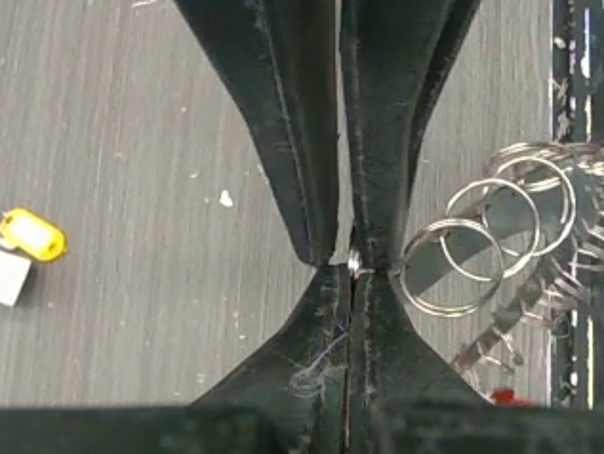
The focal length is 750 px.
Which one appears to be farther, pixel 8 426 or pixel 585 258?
pixel 585 258

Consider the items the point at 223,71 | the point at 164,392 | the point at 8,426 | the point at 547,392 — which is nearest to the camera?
the point at 8,426

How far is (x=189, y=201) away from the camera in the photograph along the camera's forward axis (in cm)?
46.2

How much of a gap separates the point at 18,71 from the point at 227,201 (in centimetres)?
18.8

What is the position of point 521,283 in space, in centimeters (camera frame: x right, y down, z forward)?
(11.7, 3.0, 39.1)

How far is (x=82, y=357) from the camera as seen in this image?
0.465 m

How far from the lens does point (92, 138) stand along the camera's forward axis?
493 mm

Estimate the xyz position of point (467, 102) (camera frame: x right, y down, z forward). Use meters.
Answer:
(0.095, -0.072, 0.419)

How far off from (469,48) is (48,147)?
280 millimetres

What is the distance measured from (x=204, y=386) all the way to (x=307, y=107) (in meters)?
0.338

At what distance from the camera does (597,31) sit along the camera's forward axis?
402 mm

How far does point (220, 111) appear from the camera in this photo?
0.467 meters

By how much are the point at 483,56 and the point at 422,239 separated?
0.113 m

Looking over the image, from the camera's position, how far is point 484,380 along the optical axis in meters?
0.389

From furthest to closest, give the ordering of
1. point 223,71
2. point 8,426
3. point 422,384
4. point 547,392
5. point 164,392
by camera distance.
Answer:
point 164,392 → point 547,392 → point 223,71 → point 422,384 → point 8,426

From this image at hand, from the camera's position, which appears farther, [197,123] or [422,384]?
[197,123]

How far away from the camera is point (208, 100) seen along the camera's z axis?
472 millimetres

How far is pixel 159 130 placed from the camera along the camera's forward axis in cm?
47.8

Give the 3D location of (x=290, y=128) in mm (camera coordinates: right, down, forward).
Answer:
(-2, -16, 121)

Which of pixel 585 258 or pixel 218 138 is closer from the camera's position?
pixel 585 258

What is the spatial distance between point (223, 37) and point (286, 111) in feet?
0.054

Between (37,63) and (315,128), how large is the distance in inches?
17.37

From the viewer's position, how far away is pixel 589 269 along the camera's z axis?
0.381 meters
